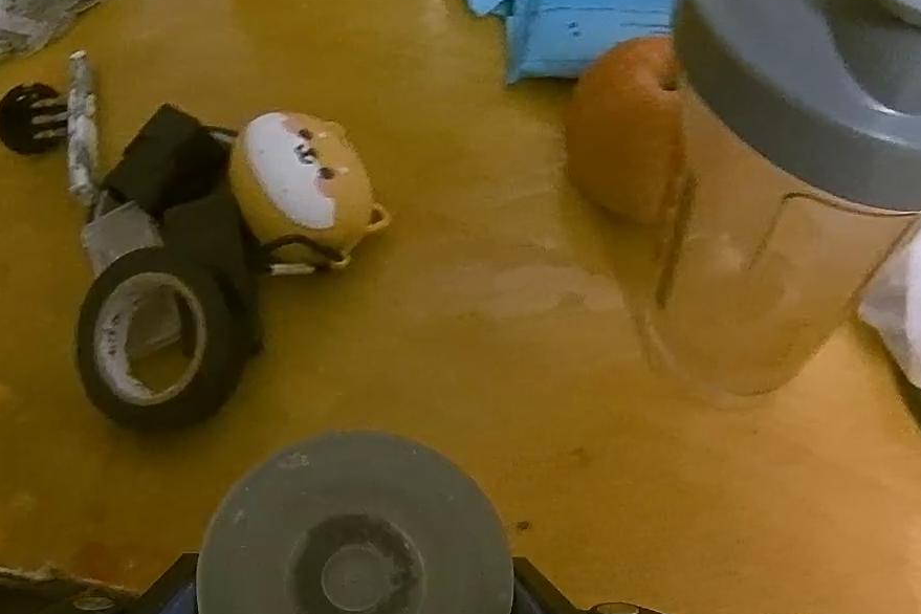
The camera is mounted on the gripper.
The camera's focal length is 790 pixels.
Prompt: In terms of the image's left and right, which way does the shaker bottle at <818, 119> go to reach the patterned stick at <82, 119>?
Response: Left.

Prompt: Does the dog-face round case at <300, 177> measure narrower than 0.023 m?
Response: Nope.

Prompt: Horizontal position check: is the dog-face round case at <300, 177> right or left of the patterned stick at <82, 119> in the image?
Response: Right.

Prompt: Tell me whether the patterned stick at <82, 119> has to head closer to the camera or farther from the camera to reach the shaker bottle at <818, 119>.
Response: Closer.

